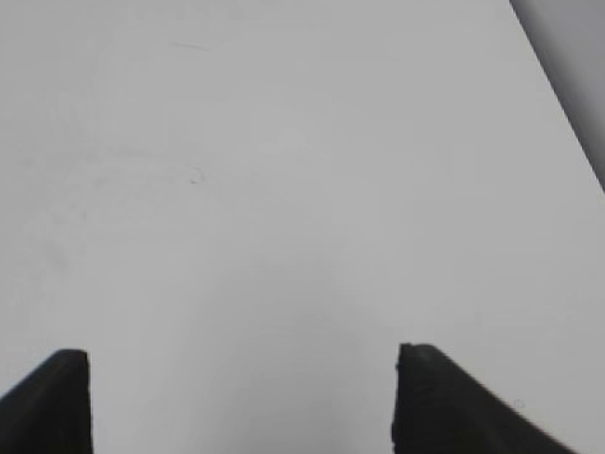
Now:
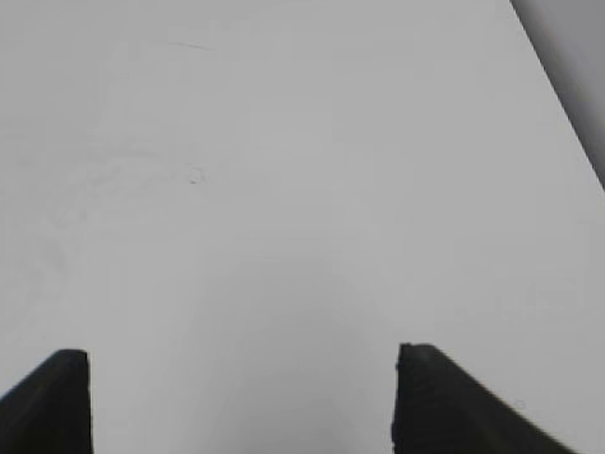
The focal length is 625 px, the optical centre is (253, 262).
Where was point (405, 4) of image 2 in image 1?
[405, 5]
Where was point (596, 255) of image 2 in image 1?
[595, 256]
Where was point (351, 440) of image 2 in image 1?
[351, 440]
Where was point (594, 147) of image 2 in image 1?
[593, 148]
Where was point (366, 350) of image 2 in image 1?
[366, 350]
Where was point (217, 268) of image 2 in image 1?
[217, 268]
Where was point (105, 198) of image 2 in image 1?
[105, 198]
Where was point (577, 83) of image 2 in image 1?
[576, 84]
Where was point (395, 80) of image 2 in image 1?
[394, 81]
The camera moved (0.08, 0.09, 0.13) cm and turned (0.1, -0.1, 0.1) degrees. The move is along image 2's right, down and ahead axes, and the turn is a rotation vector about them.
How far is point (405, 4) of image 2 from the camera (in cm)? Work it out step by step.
Match in image 1: (405, 5)
Lens distortion: small
Without the rotation = (405, 5) rotated by (-0.1, 0.1, -0.1) degrees = (406, 6)
Parallax in y = 6 - 4 = 2 px, too small to triangulate
Depth by eye: about 62.7 cm
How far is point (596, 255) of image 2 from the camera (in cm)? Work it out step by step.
Match in image 1: (595, 256)
Lens distortion: small
Without the rotation = (595, 256) rotated by (-0.1, 0.1, -0.1) degrees = (596, 256)
Parallax in y = 256 - 255 = 1 px, too small to triangulate
Depth by eye: about 44.9 cm
